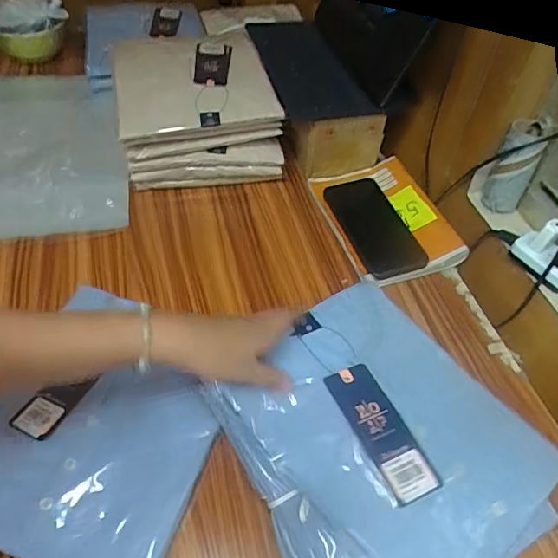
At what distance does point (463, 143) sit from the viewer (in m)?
0.631

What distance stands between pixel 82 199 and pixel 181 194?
13.4 centimetres

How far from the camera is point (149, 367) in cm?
48.1

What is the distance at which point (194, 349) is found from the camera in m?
0.373

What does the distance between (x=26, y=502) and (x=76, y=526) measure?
0.046 metres

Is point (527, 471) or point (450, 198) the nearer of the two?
point (527, 471)

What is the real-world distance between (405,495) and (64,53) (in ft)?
3.043

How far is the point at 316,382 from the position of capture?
0.431 meters

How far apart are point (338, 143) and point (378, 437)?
0.430 m

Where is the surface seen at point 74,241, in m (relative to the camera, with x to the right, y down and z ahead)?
(-0.257, -0.047, 0.619)

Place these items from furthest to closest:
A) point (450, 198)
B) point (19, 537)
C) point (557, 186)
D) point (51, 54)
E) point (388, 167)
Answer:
1. point (51, 54)
2. point (388, 167)
3. point (450, 198)
4. point (557, 186)
5. point (19, 537)

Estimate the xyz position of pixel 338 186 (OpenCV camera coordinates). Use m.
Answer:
(0.086, -0.134, 0.716)

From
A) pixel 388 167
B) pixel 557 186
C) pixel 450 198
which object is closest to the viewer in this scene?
pixel 557 186

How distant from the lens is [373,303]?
50.1 cm

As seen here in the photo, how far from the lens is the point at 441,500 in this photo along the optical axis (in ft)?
1.227

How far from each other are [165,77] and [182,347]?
18.70 inches

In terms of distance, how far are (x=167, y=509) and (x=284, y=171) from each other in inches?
18.85

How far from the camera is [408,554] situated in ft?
1.139

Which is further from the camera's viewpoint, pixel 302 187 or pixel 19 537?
pixel 302 187

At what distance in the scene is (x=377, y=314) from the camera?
496 millimetres

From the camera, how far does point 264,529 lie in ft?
1.387

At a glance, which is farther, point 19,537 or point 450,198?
point 450,198

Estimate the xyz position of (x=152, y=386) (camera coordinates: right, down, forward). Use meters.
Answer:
(-0.122, 0.104, 0.473)
